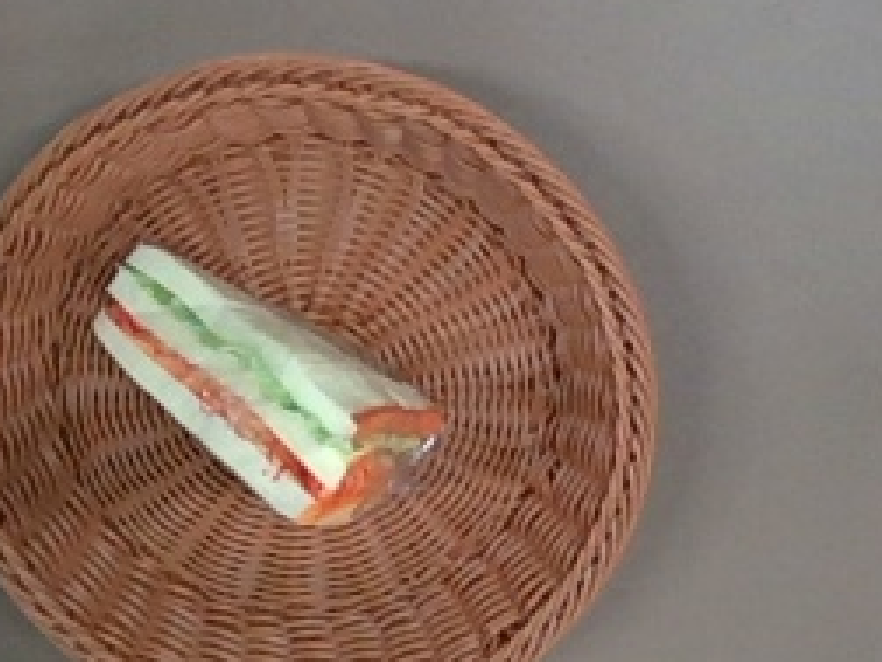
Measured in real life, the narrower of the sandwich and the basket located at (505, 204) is the sandwich.
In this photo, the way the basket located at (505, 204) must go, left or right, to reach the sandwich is left.
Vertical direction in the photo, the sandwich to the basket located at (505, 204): up.
